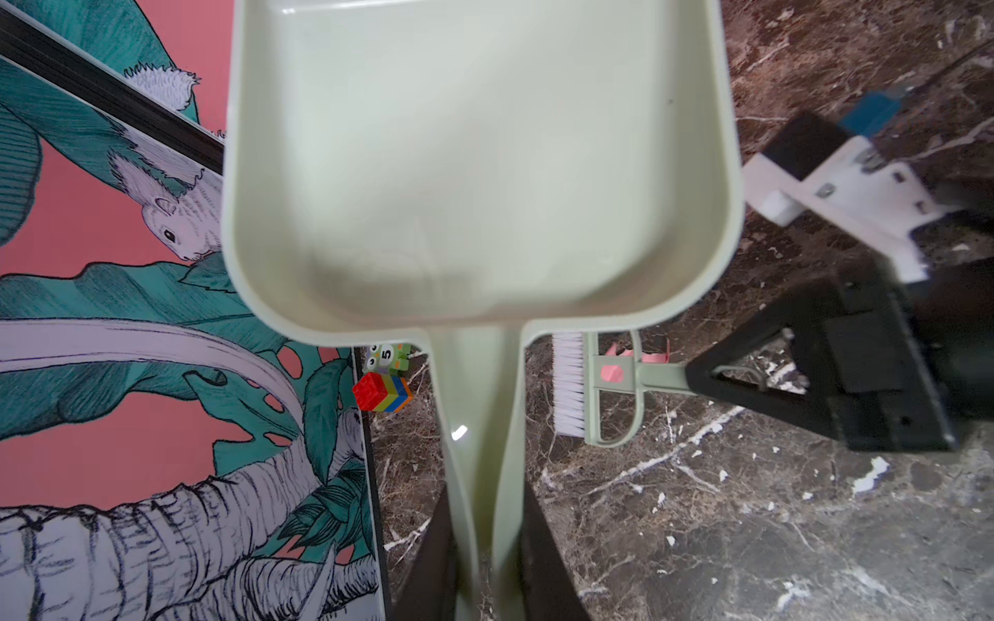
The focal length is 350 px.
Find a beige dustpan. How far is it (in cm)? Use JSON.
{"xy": [481, 160], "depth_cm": 10.5}
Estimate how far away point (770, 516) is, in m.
0.281
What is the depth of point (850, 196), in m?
0.156
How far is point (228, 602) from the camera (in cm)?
33.0
